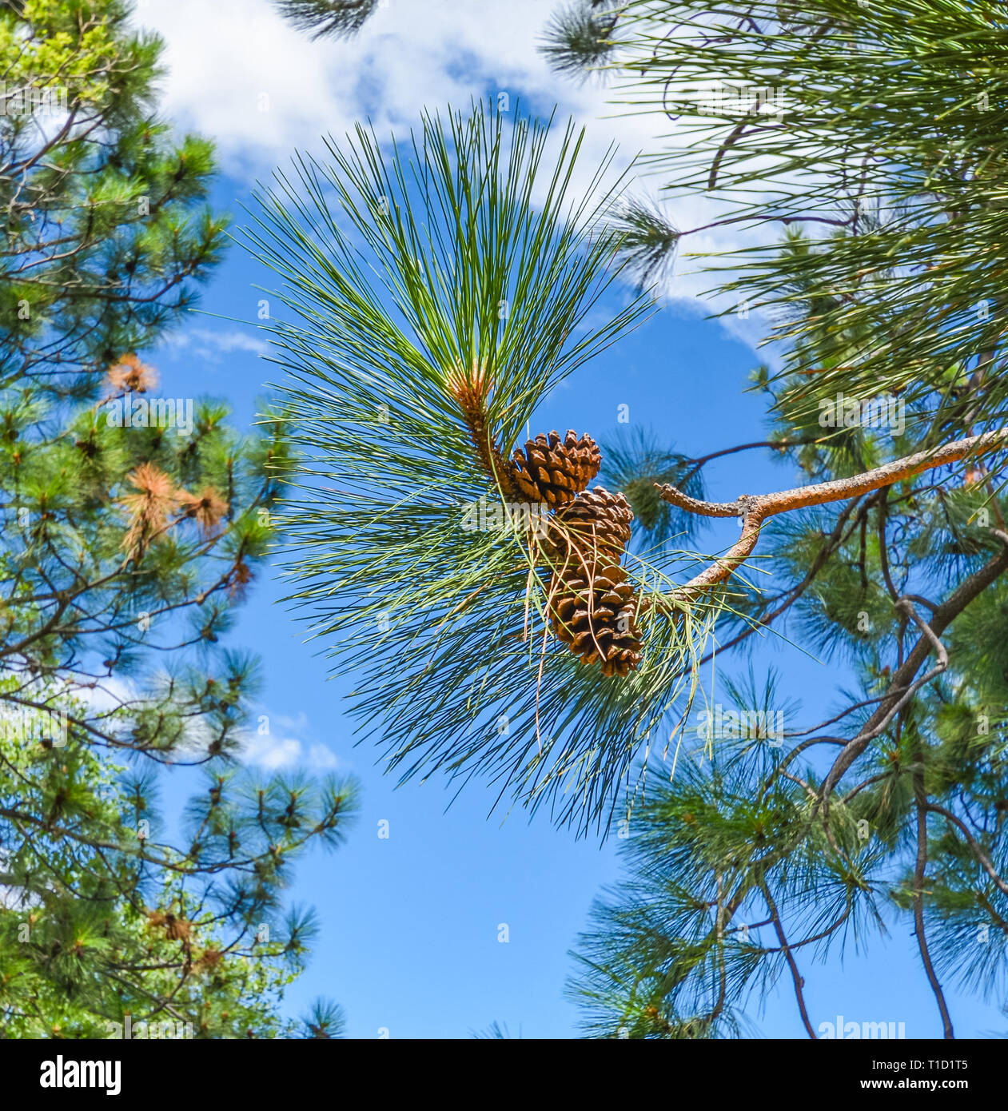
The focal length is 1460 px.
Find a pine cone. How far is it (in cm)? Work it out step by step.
Location: (598, 618)
Opposite edges: (575, 575), (628, 674)
Size in pixels = √((628 - 575)² + (674 - 575)²) = 112 px
Real size ≈ 8.8 cm
Distance from the camera = focal length × real size / size in pixels = 1460 × 8.8 / 112 = 114.7 cm
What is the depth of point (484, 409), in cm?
122.5
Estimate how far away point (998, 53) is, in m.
0.986
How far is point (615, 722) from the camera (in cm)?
129.2
